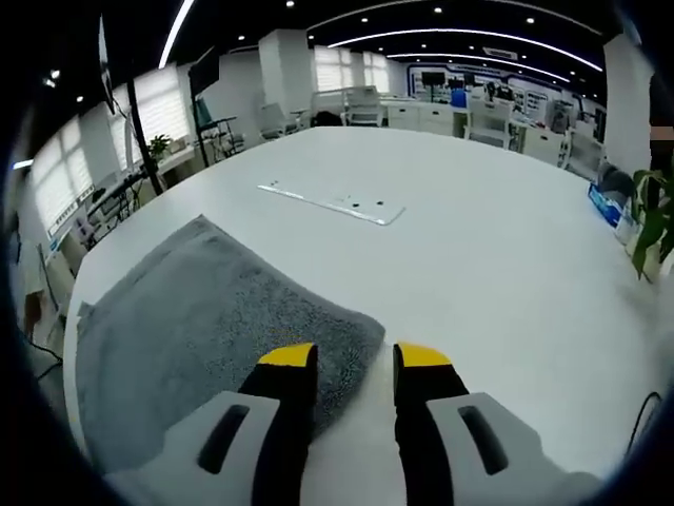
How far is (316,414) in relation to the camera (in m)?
0.109

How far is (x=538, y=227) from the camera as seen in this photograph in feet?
0.758

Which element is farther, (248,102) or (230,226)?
(248,102)

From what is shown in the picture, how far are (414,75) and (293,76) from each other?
4209mm

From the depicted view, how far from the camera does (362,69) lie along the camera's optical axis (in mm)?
4889

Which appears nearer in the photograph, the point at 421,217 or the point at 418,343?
the point at 418,343

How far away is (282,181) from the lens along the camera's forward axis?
41.6cm

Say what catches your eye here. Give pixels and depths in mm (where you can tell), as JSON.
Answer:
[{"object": "plant", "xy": [653, 210]}, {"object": "thin white strip", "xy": [332, 200], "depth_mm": 324}, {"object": "towel", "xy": [200, 327], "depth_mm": 164}]

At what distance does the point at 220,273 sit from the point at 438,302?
22.6 cm

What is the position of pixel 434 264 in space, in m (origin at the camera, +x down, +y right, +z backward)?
(0.018, 0.083, -0.205)

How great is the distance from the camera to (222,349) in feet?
0.483

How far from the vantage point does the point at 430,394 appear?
62 millimetres

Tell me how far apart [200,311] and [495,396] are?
0.262 meters

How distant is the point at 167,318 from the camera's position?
0.555 feet

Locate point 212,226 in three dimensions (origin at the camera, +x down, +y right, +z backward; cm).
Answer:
(-3.1, -22.0, -30.9)

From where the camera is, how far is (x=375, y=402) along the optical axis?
0.376 feet

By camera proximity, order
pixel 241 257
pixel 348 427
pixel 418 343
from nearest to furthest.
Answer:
pixel 348 427
pixel 418 343
pixel 241 257

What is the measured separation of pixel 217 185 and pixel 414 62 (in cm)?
745.1
